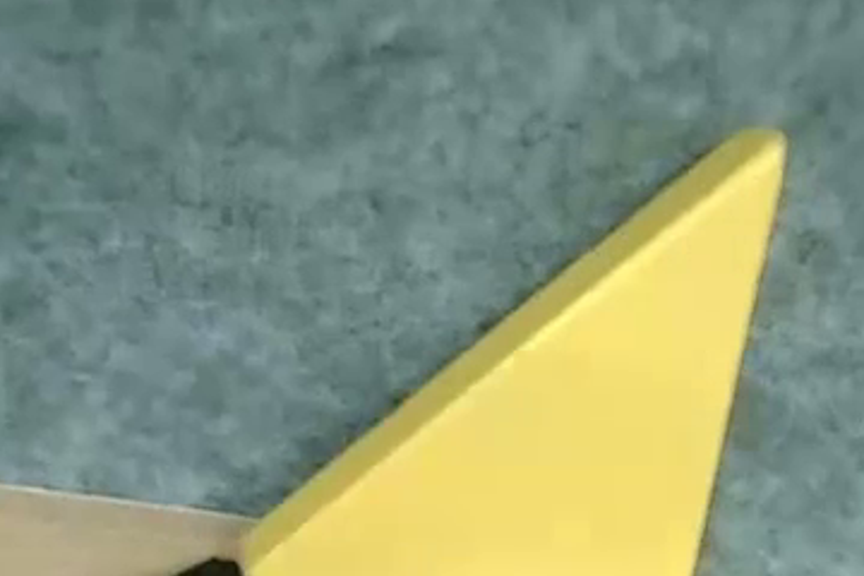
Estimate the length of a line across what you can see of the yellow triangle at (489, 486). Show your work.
True span ≈ 4.0 cm
Opposite edges: (343, 454), (699, 533)
Apparent span = sqrt((699 - 343)^2 + (533 - 454)^2) = 365 px
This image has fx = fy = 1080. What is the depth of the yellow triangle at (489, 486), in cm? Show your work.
Distance from the camera = focal length * true span / apparent span = 1080 * 4.0 / 365 = 11.8 cm
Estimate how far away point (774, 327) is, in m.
0.12
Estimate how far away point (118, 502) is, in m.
0.13
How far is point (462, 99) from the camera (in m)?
0.11
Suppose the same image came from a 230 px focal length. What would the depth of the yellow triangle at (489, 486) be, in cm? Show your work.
Distance from the camera = focal length * true span / apparent span = 230 * 4.0 / 365 = 2.5 cm
